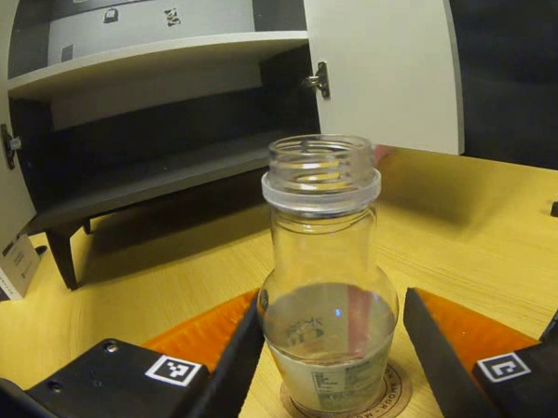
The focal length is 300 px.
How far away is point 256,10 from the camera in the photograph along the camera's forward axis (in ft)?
1.720

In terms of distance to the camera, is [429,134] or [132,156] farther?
[132,156]

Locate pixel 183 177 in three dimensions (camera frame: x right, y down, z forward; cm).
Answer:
(-13.0, -4.5, 39.0)

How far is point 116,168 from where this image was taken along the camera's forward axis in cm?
52.1

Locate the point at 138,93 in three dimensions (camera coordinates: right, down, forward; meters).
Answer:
(-0.286, -0.238, 0.496)

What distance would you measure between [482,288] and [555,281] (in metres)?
0.085

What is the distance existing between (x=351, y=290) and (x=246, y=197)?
0.491 m

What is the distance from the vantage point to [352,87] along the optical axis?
0.332 metres

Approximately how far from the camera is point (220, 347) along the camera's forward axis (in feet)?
0.341

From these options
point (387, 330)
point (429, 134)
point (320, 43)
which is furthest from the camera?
point (320, 43)

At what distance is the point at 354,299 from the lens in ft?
0.366

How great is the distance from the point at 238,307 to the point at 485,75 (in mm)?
701

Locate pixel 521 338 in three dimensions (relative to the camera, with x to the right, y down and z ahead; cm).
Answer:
(8.8, 6.3, 7.7)

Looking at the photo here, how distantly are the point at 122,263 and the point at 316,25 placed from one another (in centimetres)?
49.8

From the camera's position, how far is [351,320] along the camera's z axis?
0.111m

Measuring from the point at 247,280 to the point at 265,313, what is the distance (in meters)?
0.229

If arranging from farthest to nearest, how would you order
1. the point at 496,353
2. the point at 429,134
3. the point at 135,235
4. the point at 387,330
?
the point at 135,235 > the point at 429,134 > the point at 387,330 > the point at 496,353

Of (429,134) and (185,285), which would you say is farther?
(185,285)

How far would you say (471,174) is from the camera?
476mm

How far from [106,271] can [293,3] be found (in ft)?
1.895

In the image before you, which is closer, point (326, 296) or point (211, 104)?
point (326, 296)

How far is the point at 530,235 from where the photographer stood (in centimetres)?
26.9

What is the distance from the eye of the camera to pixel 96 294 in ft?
1.120
